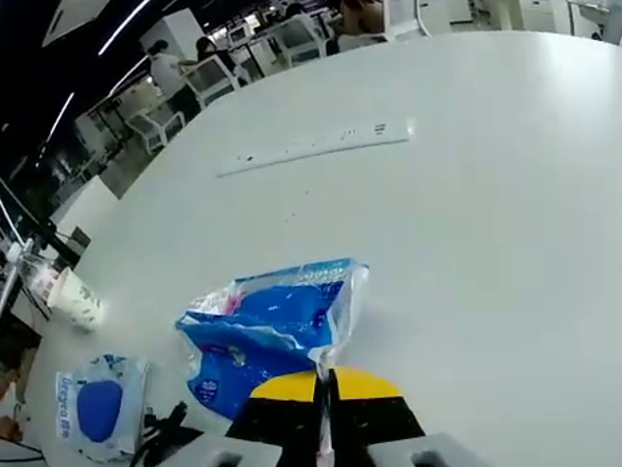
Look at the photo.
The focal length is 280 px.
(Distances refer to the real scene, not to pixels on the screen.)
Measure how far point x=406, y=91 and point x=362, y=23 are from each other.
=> 204.9 cm.
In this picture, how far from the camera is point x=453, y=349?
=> 14.9 cm.
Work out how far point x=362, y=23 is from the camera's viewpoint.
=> 179.7 cm.
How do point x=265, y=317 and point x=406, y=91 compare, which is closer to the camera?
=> Point x=265, y=317.
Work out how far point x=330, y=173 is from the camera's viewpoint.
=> 32.2 cm.
